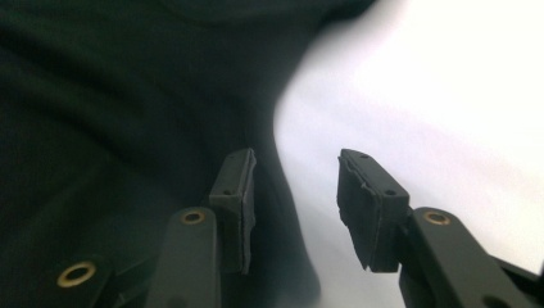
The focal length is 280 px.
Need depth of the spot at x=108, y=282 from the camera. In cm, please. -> approximately 5.5cm
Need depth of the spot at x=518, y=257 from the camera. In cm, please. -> approximately 13.0cm
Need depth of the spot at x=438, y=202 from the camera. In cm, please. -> approximately 14.7cm
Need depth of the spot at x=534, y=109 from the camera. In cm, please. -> approximately 16.8cm
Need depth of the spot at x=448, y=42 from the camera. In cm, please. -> approximately 19.7cm
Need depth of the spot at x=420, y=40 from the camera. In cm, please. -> approximately 19.9cm
